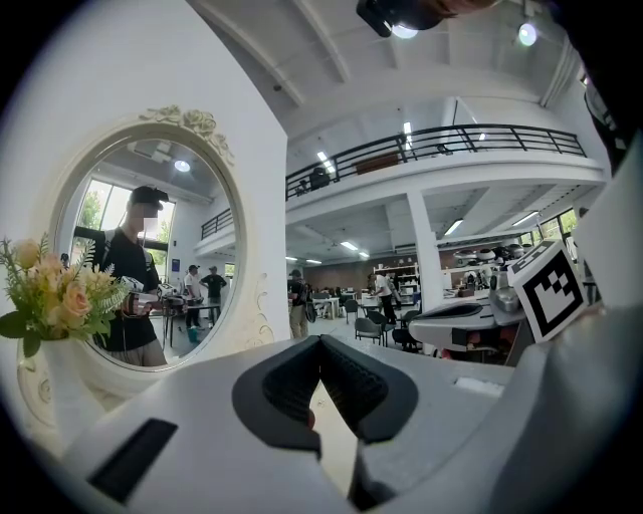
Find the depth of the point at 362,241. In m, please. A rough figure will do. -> 4.84m
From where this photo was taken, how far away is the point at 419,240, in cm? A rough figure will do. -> 191cm
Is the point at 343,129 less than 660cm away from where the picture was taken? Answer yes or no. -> yes
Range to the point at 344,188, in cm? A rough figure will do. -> 240cm
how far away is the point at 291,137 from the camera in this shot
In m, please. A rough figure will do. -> 3.42m
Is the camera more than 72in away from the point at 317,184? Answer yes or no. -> yes
